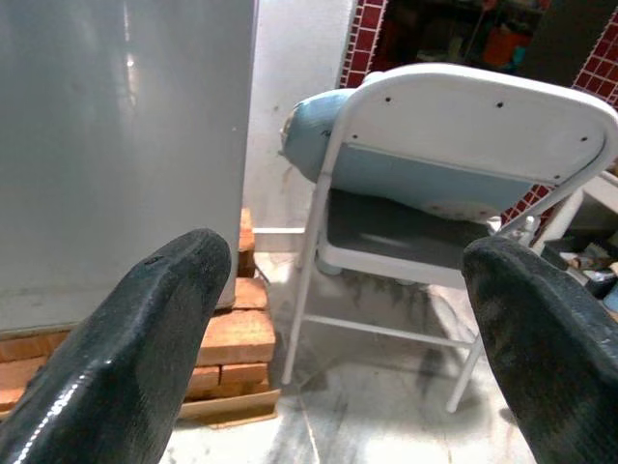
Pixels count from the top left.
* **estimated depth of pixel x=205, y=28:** 47.4 centimeters
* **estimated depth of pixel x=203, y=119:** 54.0 centimeters
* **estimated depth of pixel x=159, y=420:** 6.9 centimeters
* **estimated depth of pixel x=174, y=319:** 7.0 centimeters
